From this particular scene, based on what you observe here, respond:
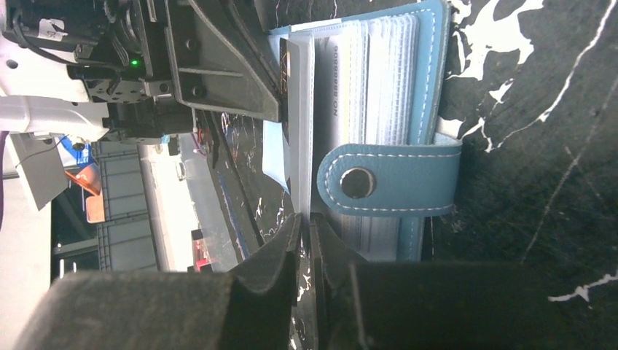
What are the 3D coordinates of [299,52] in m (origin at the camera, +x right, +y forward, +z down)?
(-0.004, 0.114, -0.046)

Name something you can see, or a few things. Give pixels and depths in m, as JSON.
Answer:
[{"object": "card holder", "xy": [393, 181], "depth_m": 0.090}, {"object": "dull metal snap", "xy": [357, 181], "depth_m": 0.090}]

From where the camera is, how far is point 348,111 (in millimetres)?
110

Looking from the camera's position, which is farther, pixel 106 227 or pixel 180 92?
pixel 106 227

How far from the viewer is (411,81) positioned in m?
0.102

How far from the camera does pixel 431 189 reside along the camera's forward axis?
0.300 ft

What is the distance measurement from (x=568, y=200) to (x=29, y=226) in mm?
3155

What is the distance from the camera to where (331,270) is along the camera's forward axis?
0.081m

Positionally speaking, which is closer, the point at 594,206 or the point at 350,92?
the point at 594,206

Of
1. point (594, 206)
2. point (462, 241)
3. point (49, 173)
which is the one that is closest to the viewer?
point (594, 206)

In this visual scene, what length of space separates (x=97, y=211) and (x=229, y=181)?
2.404 meters

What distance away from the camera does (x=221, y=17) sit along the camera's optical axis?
0.597ft

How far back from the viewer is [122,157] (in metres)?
2.608

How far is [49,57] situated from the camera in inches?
10.31

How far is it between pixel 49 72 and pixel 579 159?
364 millimetres

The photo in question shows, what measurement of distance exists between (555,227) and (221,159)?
435 millimetres

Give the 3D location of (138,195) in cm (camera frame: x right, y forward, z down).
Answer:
(-134.7, 246.8, 13.8)

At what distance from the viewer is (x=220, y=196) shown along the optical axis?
0.499 m
